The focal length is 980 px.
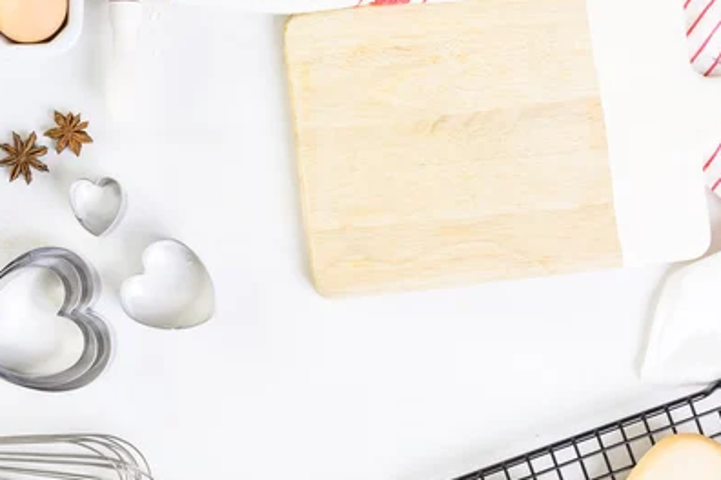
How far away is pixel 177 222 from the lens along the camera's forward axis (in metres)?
0.85

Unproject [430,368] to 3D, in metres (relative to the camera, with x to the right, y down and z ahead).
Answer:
(0.06, 0.11, 0.88)

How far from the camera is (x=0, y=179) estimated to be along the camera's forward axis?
835 millimetres

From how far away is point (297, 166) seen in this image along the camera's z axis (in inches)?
33.7

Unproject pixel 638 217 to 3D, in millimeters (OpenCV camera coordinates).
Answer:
(238, -20, 859)

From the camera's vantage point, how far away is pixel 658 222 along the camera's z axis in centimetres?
86

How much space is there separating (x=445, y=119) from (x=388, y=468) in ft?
1.02

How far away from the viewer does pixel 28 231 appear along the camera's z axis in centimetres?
84

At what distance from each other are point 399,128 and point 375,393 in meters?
0.24

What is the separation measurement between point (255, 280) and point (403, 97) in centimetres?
21

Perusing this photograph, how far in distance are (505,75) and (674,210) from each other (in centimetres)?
19

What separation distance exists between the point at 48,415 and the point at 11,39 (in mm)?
331

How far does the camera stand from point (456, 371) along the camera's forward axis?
2.89 feet

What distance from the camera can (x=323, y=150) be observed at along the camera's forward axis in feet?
2.76

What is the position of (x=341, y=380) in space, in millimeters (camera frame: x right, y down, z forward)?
(-17, 125, 872)

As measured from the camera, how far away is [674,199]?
86 cm

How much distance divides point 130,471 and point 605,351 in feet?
1.43

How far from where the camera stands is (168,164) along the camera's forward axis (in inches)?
33.5
